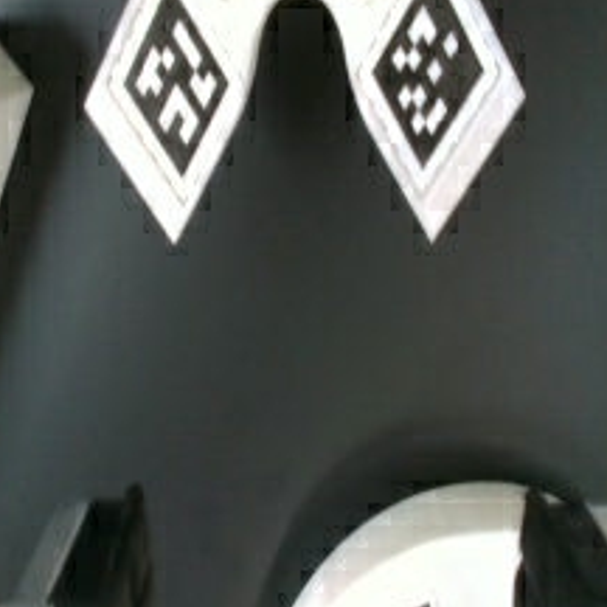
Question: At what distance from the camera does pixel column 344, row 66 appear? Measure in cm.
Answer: Close to 15.3 centimeters.

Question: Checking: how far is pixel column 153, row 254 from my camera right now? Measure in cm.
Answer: Approximately 16.9 centimeters.

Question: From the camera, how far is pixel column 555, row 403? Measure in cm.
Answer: Pixel column 555, row 403 sits about 17.2 centimeters away.

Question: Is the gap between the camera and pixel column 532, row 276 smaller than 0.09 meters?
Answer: no

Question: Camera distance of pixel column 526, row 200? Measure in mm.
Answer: The depth is 158 millimeters.

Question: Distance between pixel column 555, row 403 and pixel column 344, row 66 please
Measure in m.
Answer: My estimate is 0.109 meters.

